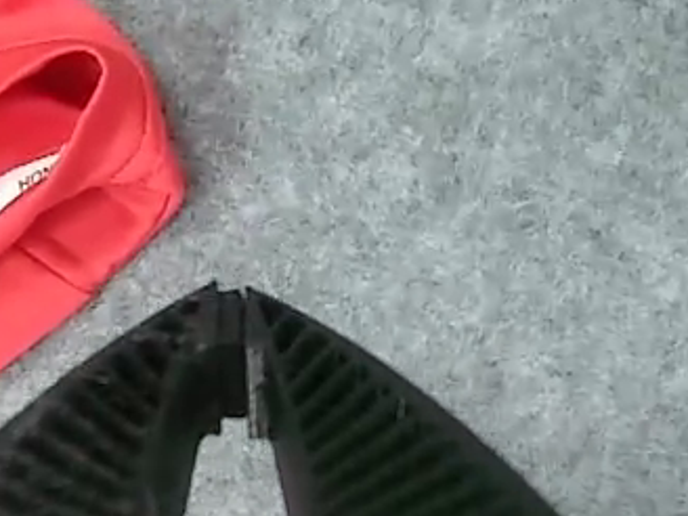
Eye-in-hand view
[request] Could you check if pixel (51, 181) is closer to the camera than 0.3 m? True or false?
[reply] True
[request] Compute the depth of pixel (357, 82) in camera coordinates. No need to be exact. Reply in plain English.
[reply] Roughly 0.23 m from the viewpoint.
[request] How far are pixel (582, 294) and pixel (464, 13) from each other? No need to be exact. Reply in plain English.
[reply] Somewhere around 0.08 m.
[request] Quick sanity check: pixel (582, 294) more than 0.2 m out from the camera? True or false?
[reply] True
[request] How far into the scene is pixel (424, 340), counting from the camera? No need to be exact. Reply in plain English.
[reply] The camera is 0.25 m from pixel (424, 340).
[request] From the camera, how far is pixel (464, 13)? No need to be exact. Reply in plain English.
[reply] Pixel (464, 13) sits about 0.22 m away.
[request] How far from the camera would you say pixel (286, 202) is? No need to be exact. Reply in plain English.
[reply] The camera is 0.23 m from pixel (286, 202).
